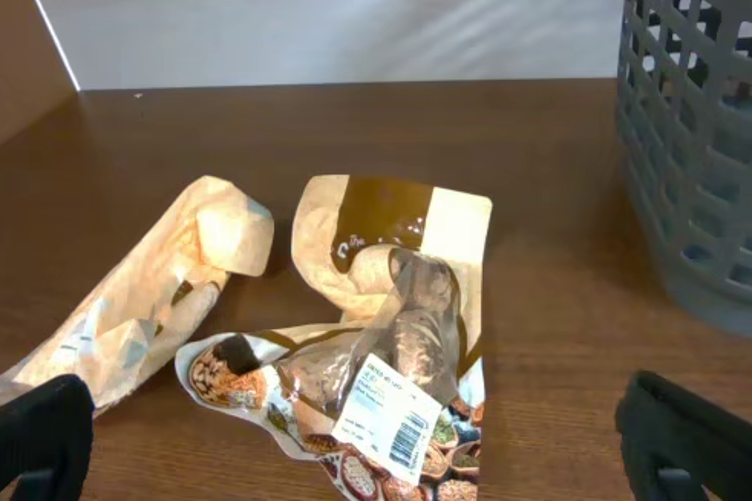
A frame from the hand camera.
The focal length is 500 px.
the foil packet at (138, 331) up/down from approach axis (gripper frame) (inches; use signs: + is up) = -3.3
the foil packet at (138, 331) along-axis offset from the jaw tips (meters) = 0.128
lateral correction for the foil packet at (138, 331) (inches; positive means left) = +4.6
